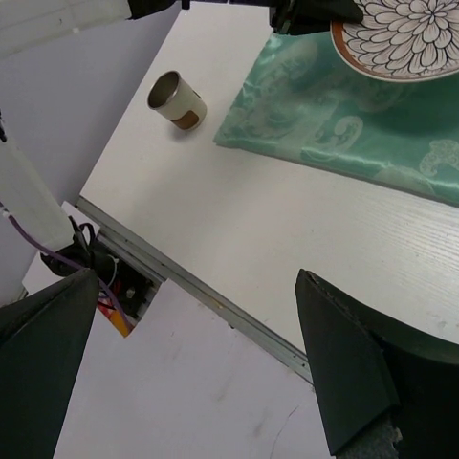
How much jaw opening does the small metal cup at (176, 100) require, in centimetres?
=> ~7 centimetres
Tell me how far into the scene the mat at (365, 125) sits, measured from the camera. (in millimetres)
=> ~467 millimetres
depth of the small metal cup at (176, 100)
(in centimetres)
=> ~63 centimetres
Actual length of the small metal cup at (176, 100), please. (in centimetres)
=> ~11 centimetres
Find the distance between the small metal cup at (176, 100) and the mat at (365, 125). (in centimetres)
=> ~32 centimetres
